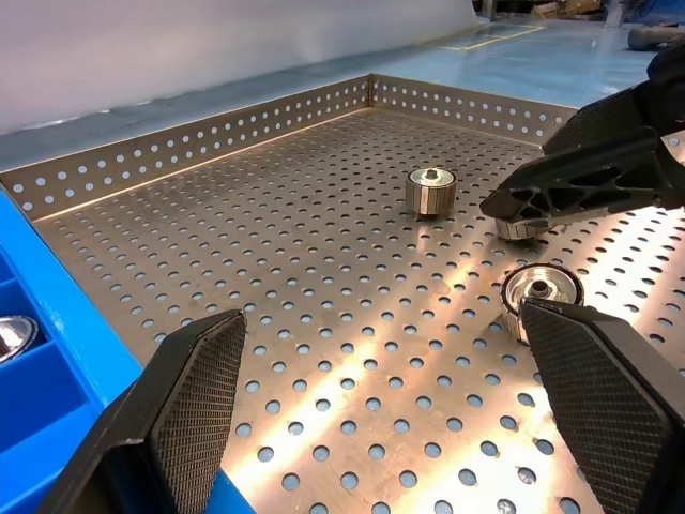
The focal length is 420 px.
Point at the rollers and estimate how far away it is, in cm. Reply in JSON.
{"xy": [431, 191], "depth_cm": 28.9}
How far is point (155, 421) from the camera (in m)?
0.06
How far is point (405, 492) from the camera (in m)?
0.14
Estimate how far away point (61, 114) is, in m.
0.50
